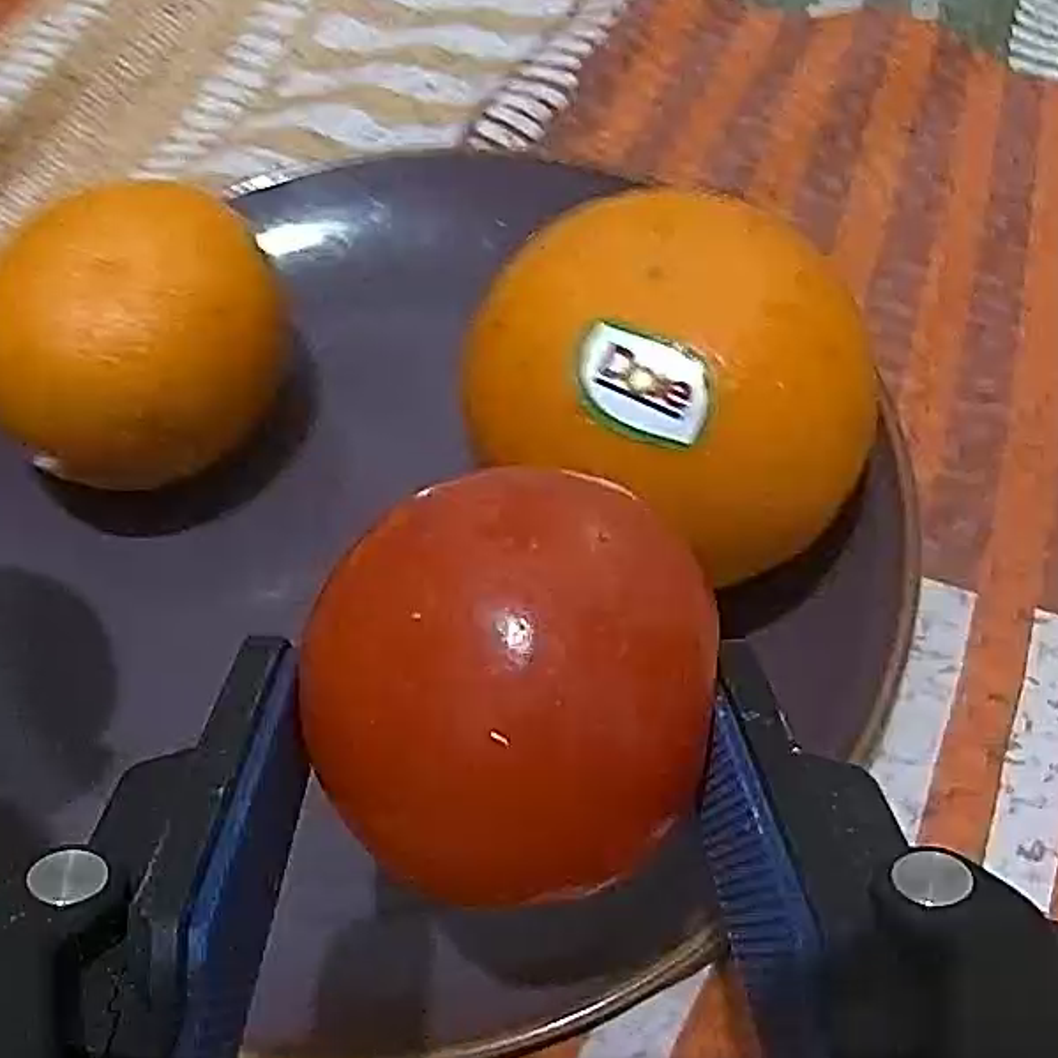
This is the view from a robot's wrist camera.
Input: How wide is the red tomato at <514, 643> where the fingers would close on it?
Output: The red tomato at <514, 643>: about 1.6 inches.
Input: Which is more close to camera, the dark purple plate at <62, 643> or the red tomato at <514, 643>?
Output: The closer one is the red tomato.
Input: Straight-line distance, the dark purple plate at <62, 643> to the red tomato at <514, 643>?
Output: Roughly 5.2 inches.
